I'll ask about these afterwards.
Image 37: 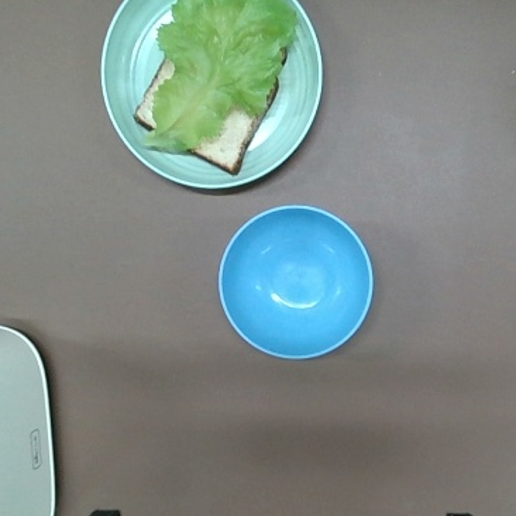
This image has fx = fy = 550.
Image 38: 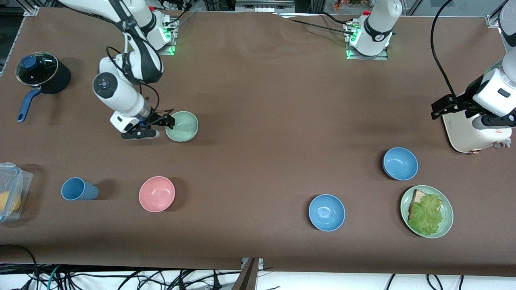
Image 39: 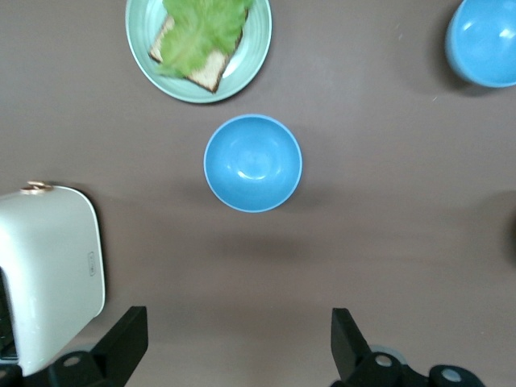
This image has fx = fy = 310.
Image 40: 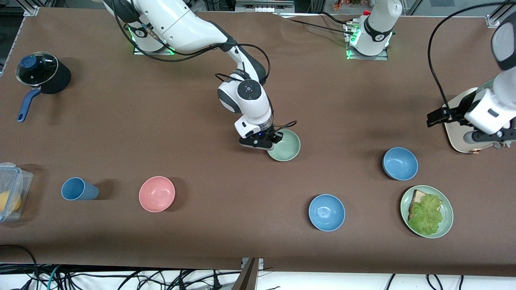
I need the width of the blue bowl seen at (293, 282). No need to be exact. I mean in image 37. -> Around 0.14 m across.
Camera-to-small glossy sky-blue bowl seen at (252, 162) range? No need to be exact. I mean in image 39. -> It's about 0.47 m away.
